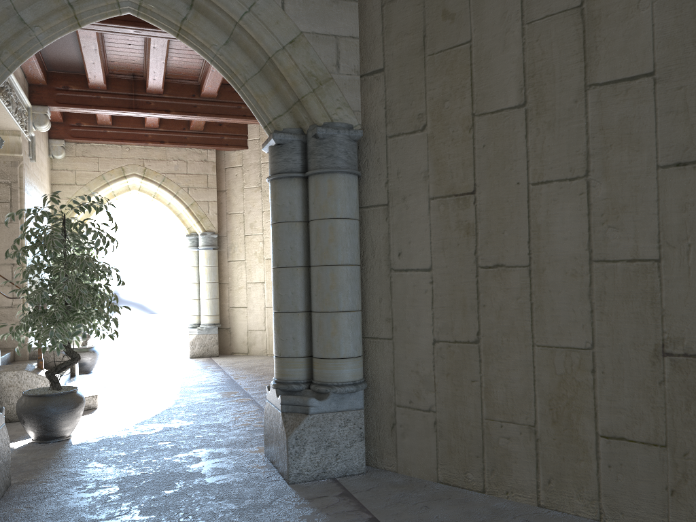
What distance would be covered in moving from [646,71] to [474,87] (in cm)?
72

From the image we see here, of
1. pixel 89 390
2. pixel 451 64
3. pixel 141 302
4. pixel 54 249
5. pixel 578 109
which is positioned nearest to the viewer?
pixel 578 109

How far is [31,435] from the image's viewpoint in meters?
3.82

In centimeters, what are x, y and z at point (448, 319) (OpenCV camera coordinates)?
(47, 14, 281)

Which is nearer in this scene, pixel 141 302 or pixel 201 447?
pixel 201 447

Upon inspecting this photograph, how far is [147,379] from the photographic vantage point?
6.49 metres

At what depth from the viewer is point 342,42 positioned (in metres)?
3.03

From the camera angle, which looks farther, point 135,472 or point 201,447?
point 201,447

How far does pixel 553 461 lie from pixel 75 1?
2946mm

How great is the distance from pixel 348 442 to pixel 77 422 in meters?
2.00

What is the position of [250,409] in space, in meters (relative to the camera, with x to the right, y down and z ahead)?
(-0.77, 0.95, 4.74)

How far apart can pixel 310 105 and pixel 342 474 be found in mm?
1832

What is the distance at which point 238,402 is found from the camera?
199 inches

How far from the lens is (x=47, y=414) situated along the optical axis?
3750mm

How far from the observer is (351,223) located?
9.92 ft

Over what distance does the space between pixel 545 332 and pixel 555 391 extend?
242 millimetres

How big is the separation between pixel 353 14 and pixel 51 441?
10.3ft

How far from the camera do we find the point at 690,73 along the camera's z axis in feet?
6.95

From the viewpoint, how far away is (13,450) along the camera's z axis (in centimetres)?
366

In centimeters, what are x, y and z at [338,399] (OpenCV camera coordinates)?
(-5, 55, 299)

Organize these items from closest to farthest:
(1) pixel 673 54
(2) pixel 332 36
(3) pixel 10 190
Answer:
(1) pixel 673 54
(2) pixel 332 36
(3) pixel 10 190

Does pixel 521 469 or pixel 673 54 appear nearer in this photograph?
pixel 673 54

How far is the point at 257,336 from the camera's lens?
8541 mm
